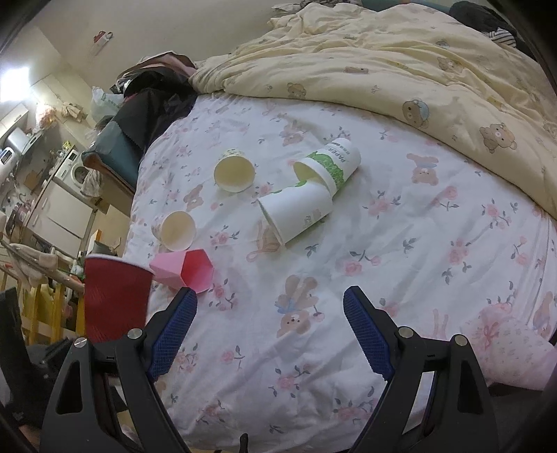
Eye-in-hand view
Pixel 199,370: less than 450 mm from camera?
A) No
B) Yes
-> B
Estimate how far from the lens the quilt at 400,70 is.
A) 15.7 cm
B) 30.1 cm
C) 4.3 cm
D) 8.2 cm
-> B
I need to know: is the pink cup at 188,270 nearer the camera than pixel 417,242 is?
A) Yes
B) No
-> B
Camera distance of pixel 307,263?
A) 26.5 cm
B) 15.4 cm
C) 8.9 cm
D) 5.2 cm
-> A
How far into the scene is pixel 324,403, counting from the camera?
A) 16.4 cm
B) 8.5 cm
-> A
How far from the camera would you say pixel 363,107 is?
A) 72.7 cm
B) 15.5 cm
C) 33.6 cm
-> C
